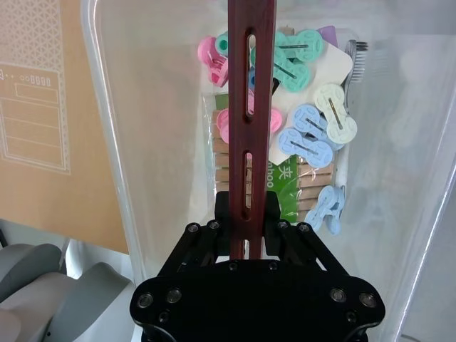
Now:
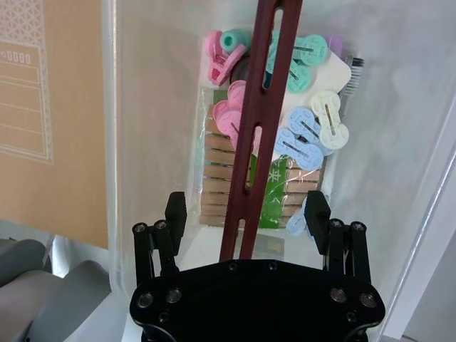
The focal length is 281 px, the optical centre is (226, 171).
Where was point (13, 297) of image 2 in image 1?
[34, 296]
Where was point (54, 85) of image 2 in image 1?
[71, 104]
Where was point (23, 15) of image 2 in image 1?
[44, 44]
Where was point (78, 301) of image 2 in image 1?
[91, 300]
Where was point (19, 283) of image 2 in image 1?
[38, 283]
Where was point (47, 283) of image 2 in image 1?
[63, 284]
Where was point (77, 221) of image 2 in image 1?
[91, 226]
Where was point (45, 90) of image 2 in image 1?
[63, 109]
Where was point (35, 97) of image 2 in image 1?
[54, 115]
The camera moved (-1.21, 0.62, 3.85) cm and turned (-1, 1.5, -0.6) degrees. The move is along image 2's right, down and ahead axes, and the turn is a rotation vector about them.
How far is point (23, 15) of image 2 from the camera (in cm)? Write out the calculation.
Match in image 1: (44, 44)
Lens distortion: small
With the camera's turn undone = (44, 44) rotated by (1, -1.5, 0.6) degrees = (33, 34)
Disparity in y = 34 − 15 = 19 px
Pixels from centre = 34 − 171 = -137 px
Depth = (focal length × move down − pixels from centre × move ahead) / disparity = (281 × 0.62 − (-137) × 3.85) / 19 = (174.22 − (-527.45)) / 19 = 701.67 / 19 = 36.9 cm
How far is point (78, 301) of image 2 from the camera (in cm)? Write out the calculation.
Match in image 1: (91, 300)
Lens distortion: small
With the camera's turn undone = (91, 300) rotated by (1, -1.5, 0.6) degrees = (82, 294)
Disparity in y = 294 − 301 = -7 px, too small to triangulate
Depth ≈ 45.1 cm
